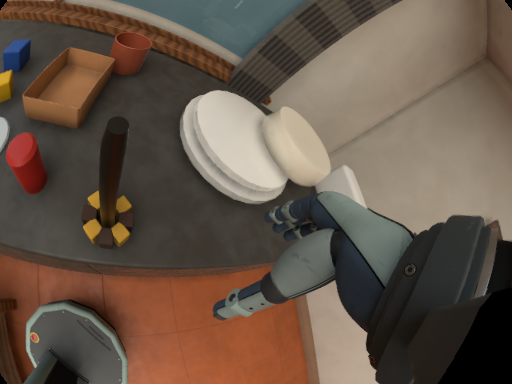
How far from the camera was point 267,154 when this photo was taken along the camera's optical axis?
514 mm

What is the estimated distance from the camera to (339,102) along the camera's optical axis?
1104mm

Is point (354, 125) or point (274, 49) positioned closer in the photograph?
point (274, 49)

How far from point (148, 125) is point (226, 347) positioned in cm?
138.7

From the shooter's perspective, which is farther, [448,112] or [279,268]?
[448,112]

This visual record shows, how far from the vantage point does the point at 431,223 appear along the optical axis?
0.915 metres

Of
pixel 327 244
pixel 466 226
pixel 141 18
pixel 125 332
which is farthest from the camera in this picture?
pixel 125 332

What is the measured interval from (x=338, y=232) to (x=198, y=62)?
866mm

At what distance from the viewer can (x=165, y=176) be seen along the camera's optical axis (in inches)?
13.90

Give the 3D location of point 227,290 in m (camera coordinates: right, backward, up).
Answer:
(-0.207, -1.234, -0.714)

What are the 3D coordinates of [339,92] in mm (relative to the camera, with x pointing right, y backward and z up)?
(539, -1023, 642)

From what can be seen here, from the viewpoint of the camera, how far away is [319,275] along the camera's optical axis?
71 millimetres

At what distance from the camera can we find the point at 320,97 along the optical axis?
41.63 inches

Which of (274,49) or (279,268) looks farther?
(274,49)

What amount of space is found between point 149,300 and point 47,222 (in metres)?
0.957

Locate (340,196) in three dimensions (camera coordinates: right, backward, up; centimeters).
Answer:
(4.8, -10.0, -0.3)

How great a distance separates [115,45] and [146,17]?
1.388ft

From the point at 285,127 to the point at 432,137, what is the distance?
4.533 ft

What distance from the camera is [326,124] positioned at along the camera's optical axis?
1.304 m

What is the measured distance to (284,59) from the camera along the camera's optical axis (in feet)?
2.266

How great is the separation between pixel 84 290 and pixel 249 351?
119.8cm

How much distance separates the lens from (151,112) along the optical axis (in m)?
0.384

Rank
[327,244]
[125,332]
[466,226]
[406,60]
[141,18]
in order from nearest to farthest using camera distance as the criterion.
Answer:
[466,226] → [327,244] → [141,18] → [125,332] → [406,60]
